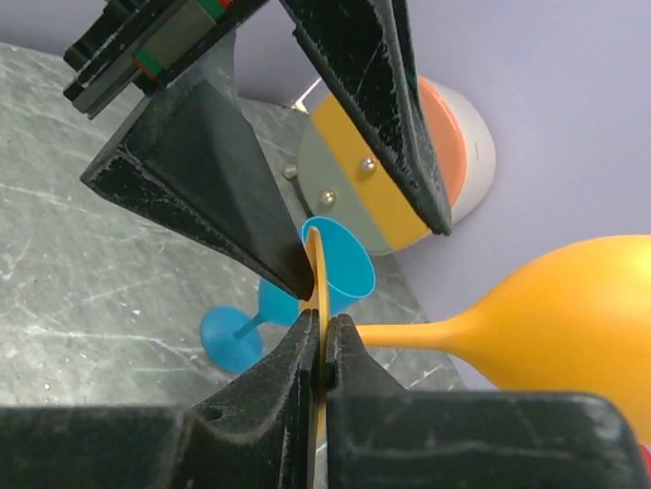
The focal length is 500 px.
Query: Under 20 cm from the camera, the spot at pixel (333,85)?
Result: yes
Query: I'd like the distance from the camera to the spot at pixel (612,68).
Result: From where the picture was taken, the spot at pixel (612,68) is about 63.9 cm away.
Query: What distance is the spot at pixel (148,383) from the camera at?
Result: The spot at pixel (148,383) appears at a camera distance of 42.7 cm.
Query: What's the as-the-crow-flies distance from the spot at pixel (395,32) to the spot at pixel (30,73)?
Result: As the crow flies, the spot at pixel (395,32) to the spot at pixel (30,73) is 53.0 cm.
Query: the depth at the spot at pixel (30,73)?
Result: The distance from the camera to the spot at pixel (30,73) is 52.2 cm.
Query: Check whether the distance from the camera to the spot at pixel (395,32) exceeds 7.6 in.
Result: no
